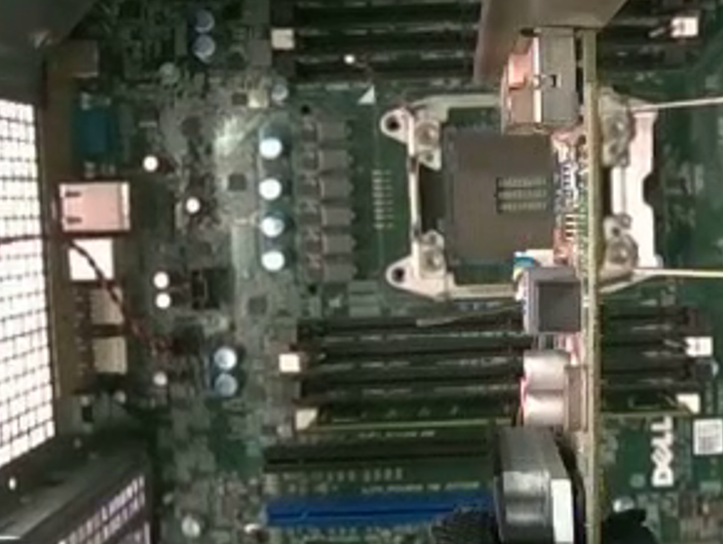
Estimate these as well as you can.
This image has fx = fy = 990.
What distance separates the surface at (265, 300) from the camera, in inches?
14.7 in, roughly.
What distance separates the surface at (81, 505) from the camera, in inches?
12.4 in, roughly.
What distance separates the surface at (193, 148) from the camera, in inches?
14.8 in, roughly.
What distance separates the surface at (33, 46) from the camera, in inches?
12.2 in, roughly.
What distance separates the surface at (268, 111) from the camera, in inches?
14.6 in, roughly.
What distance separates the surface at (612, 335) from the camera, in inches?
14.2 in, roughly.
